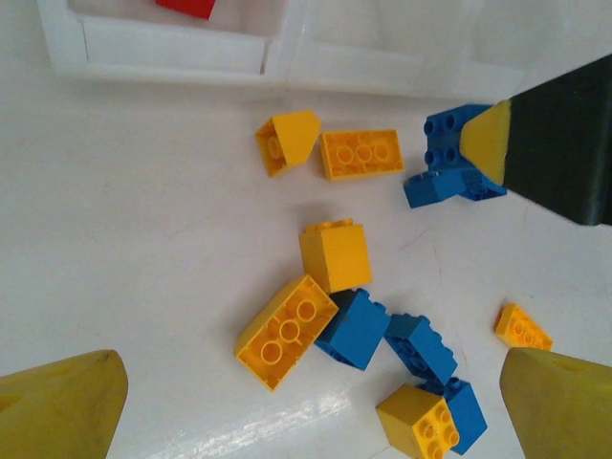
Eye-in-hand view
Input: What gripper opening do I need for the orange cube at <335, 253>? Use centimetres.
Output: 4.3cm.
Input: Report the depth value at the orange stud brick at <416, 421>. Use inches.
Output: 9.3in.
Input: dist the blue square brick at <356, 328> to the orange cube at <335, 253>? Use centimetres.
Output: 4.8cm.
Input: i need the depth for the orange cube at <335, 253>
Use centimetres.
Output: 23.1cm.
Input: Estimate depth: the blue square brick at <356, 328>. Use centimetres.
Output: 23.1cm.
